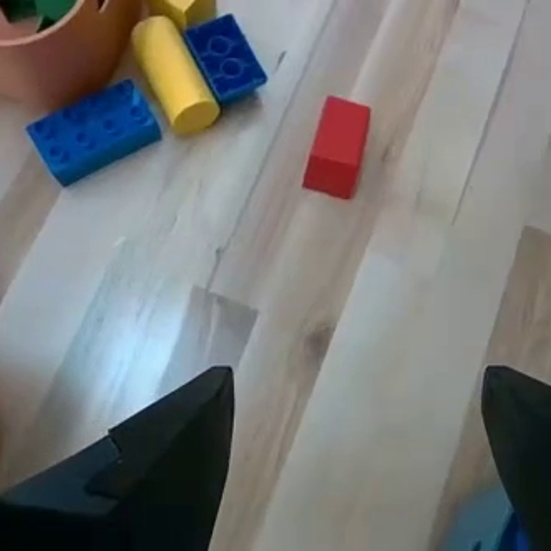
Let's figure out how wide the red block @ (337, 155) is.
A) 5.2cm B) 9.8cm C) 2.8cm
C
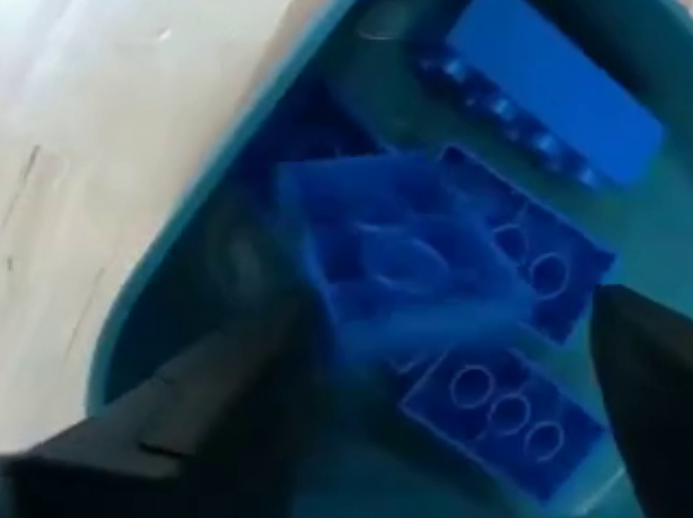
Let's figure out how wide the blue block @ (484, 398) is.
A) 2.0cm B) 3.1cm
B
